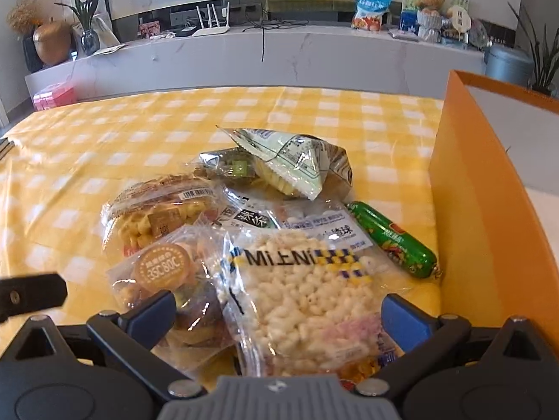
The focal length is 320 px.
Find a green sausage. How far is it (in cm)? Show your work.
Location: (404, 249)
Endpoints: (384, 250), (401, 228)
Apparent size = √((401 − 384)² + (250 − 228)²) = 28 px
True size ≈ 2.2 cm
Distance = focal length × true size ÷ apparent size = 320 × 2.2 ÷ 28 = 25.1 cm
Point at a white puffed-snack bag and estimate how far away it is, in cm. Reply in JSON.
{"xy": [302, 306], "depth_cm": 15.0}
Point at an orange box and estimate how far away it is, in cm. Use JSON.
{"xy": [527, 173], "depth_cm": 28.6}
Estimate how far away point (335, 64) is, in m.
1.538
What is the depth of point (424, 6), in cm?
136.1
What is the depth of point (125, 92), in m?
1.904
